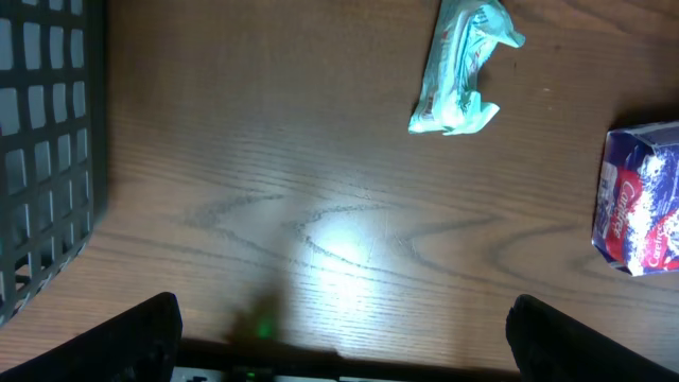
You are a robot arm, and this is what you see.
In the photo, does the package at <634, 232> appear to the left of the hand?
No
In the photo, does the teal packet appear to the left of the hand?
No
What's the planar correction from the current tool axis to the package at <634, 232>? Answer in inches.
10.1 in right, 3.6 in down
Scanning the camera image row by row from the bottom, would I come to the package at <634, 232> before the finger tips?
No
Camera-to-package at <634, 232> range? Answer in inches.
11.7 in
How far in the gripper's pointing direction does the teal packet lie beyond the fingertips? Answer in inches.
8.0 in
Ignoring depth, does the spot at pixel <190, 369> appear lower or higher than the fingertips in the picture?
Lower
